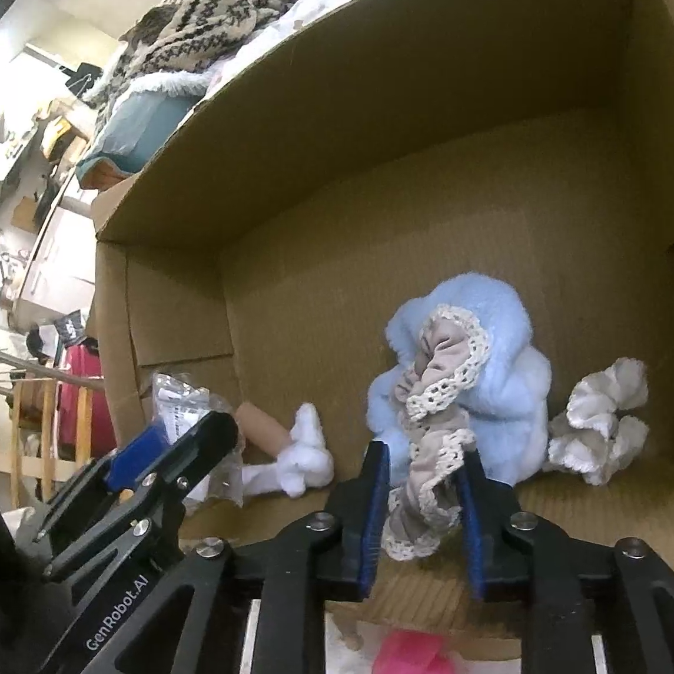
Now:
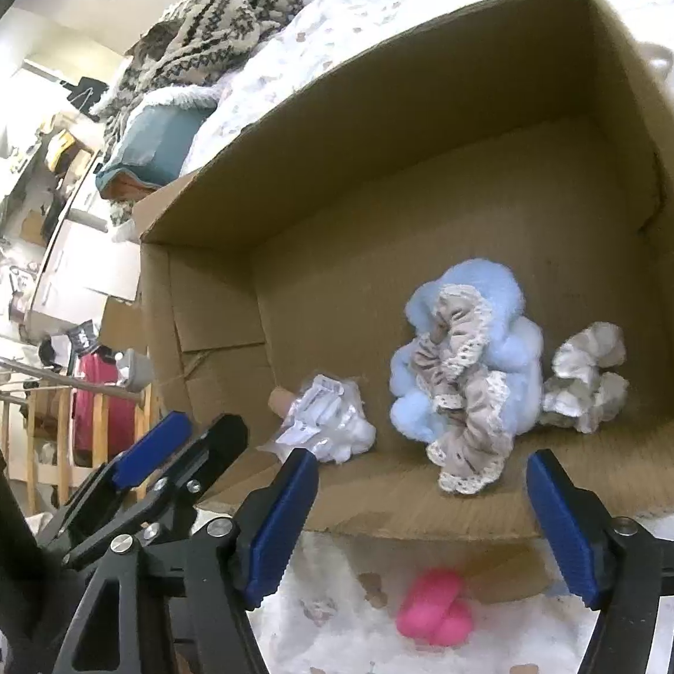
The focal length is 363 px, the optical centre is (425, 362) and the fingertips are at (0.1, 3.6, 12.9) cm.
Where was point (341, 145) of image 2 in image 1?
[314, 130]
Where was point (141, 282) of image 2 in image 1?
[98, 286]
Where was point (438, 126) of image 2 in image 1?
[432, 111]
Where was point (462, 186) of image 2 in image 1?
[457, 184]
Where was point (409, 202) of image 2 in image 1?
[395, 199]
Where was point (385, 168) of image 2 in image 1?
[368, 159]
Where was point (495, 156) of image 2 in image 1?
[497, 150]
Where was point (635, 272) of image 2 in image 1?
[660, 297]
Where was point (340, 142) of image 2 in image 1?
[313, 126]
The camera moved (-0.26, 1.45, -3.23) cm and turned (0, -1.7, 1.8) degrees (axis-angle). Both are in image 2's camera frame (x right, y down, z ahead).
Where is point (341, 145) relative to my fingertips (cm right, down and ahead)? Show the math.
Same point in image 1: (314, 130)
Lens distortion: too large to triangulate
Depth by eye ≈ 16.2 cm
Right of the camera ≈ -4.4 cm
Down from the camera ≈ -11.4 cm
Offset = (right, down, depth) − fingertips = (-4.4, -11.4, 16.2) − (0.1, 3.6, 12.9) = (-4.5, -15.0, 3.3) cm
Between the fingers? no
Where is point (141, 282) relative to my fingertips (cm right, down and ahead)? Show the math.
Same point in image 1: (98, 286)
Lens distortion: too large to triangulate
Depth by eye ≈ 17.7 cm
Right of the camera ≈ -18.3 cm
Down from the camera ≈ -5.1 cm
Offset = (right, down, depth) − fingertips = (-18.3, -5.1, 17.7) − (0.1, 3.6, 12.9) = (-18.4, -8.7, 4.8) cm
Between the fingers? no
